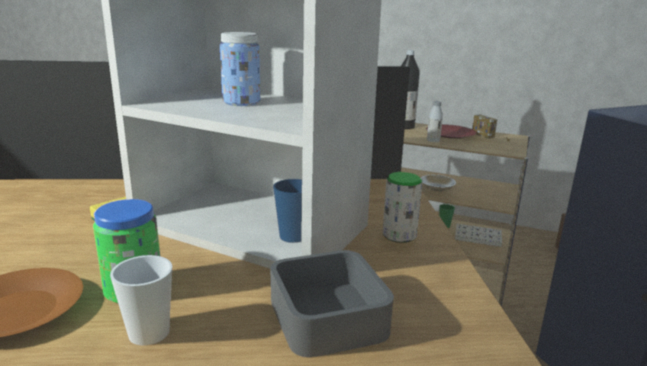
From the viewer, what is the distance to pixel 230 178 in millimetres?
1149

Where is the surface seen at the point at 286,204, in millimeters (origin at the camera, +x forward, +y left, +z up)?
(866, 64, -38)

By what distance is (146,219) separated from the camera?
0.719m

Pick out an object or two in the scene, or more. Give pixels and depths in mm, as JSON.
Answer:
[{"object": "cup", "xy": [144, 299], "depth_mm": 626}, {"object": "bin", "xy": [329, 293], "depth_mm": 776}, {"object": "jar", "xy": [123, 236], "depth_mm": 698}]

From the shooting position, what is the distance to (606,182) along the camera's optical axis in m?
1.651

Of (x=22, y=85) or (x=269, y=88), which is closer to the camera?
(x=269, y=88)

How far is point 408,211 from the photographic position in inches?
36.25

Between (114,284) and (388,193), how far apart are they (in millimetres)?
498

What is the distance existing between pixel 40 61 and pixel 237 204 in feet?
2.281

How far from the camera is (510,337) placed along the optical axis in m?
0.693

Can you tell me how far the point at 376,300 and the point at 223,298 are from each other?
9.15 inches

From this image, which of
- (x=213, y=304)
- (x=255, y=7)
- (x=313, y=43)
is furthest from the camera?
(x=255, y=7)

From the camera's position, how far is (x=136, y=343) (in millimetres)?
659

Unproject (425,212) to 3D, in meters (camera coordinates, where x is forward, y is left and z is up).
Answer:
(1.084, -0.220, -0.064)

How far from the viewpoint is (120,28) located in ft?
2.826

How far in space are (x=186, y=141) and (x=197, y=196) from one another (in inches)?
4.80

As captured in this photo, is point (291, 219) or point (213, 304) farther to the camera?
point (291, 219)

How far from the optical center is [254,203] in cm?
106.1
